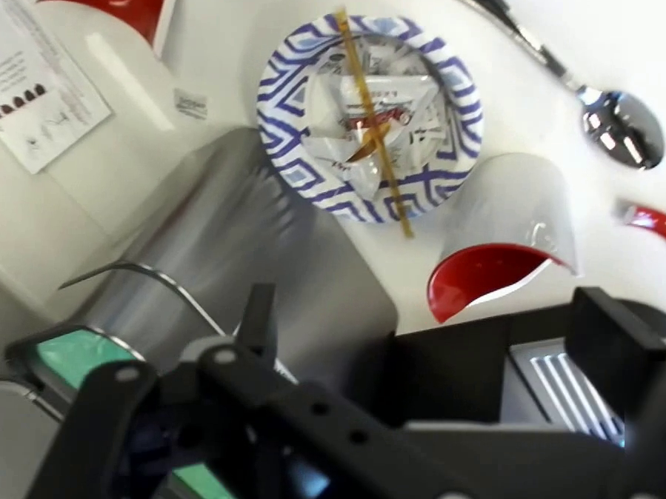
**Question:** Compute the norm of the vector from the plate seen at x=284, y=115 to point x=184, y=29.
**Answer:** Roughly 0.097 m in a straight line.

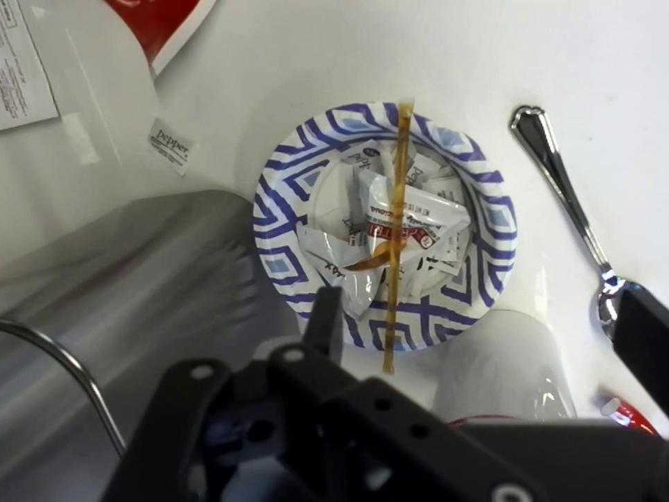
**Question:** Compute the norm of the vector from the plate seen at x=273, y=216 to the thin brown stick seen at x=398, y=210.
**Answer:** Roughly 0.076 m in a straight line.

